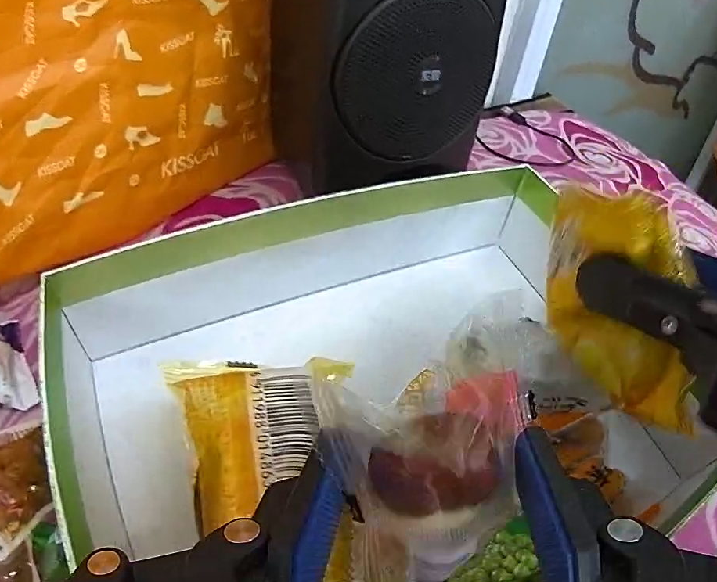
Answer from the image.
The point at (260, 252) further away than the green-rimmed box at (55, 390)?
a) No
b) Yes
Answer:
b) Yes
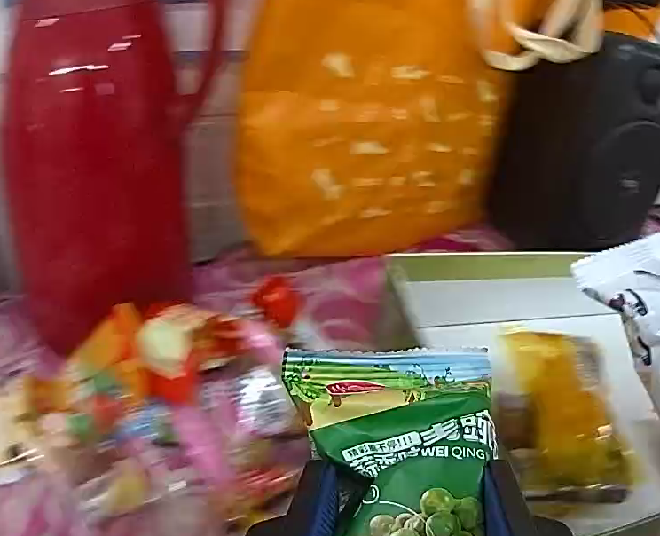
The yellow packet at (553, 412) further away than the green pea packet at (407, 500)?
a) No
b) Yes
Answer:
b) Yes
